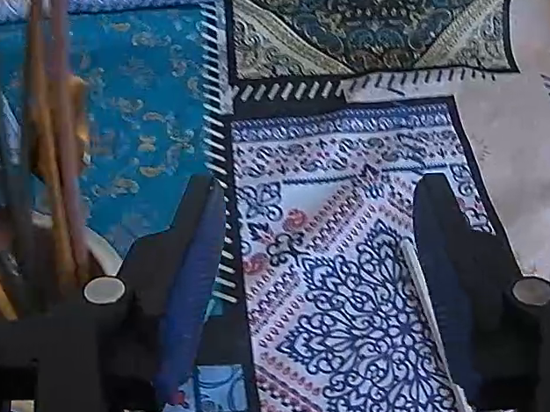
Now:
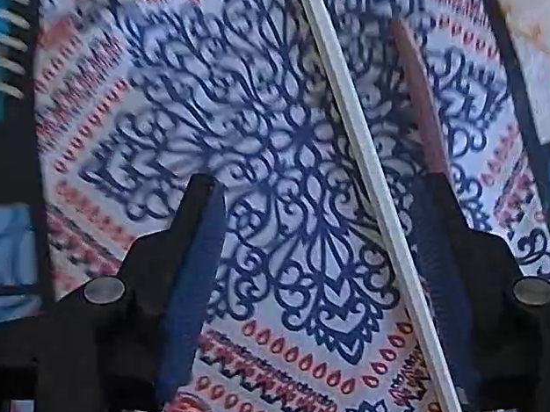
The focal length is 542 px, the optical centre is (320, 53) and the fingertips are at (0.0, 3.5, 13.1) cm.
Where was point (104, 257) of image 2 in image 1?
[292, 394]
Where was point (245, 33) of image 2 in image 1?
[372, 273]
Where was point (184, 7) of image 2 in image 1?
[336, 256]
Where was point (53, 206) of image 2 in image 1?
[259, 366]
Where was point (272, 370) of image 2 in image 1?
out of view
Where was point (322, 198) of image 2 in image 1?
[416, 362]
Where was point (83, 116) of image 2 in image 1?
[277, 316]
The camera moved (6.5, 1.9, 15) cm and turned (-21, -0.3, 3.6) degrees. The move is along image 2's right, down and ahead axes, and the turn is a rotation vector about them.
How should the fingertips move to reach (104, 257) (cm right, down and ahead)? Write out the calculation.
Same point in image 1: (292, 394)
Lens distortion: too large to triangulate
Estimated depth ≈ 15.6 cm
Right of the camera ≈ -7.0 cm
Down from the camera ≈ 6.6 cm
From the fingertips = (right, down, depth) − fingertips = (-7.0, 6.6, 15.6) − (0.0, 3.5, 13.1) = (-7.0, 3.1, 2.5) cm
Would the fingertips close on that exact spot? no
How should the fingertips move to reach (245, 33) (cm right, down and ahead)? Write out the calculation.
Same point in image 1: (372, 273)
Lens distortion: significant, but it mostly cancels in the depth
With the camera's turn undone = (372, 273) rotated by (21, 0.3, -3.6) degrees = (378, 60)
Parallax in x = 378 − 245 = 133 px
Pixels from centre = 378 − 320 = 58 px
Depth = (focal length × move right − pixels from centre × move ahead) ÷ parallax = (542 × 6.5 − 58 × 15) ÷ 133 = (3523 − 870) ÷ 133 = 2653 ÷ 133 = 19.9 cm
Right of the camera = (x − centre x) × depth ÷ focal length = (245 − 320) × 19.9 ÷ 542 = -2.8 cm
Down from the camera = (y − centre y) × depth ÷ focal length = (33 − 53) × 19.9 ÷ 542 = -0.7 cm
From the fingertips = (right, down, depth) − fingertips = (-2.8, -0.7, 19.9) − (0.0, 3.5, 13.1) = (-2.8, -4.2, 6.8) cm
Would the fingertips close on that exact spot? no
